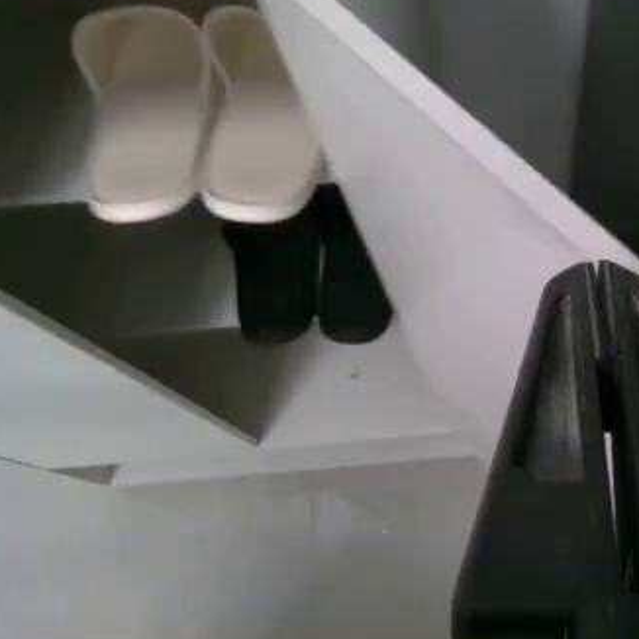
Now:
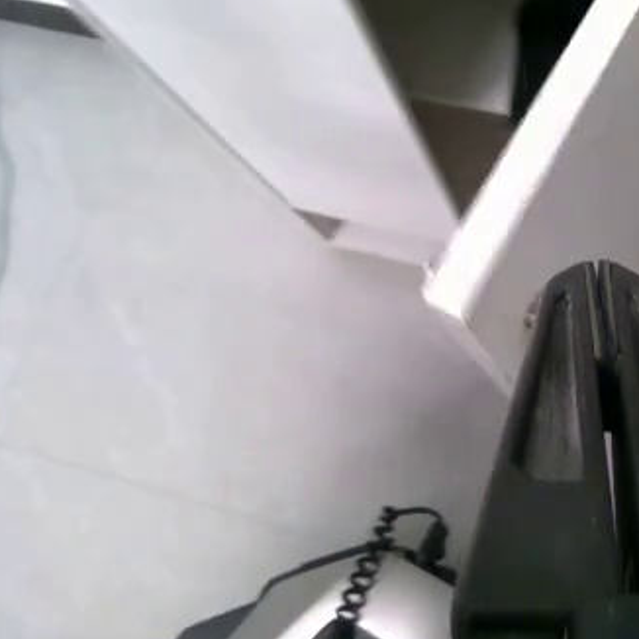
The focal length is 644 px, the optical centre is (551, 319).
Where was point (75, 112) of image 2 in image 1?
out of view
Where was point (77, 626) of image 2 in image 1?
out of view
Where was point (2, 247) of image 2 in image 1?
out of view
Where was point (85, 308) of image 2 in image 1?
out of view
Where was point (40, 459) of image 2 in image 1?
out of view
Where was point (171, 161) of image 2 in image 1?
out of view
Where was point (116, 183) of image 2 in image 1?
out of view
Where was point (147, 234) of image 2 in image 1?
out of view
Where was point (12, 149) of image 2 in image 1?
out of view
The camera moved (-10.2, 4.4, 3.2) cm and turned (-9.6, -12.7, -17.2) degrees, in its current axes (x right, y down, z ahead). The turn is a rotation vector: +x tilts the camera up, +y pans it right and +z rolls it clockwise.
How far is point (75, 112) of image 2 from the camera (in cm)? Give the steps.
In image 1: out of view, so can't triangulate
Estimated depth ≈ 118.8 cm
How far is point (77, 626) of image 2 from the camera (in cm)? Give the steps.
In image 1: out of view, so can't triangulate
Estimated depth ≈ 94.0 cm
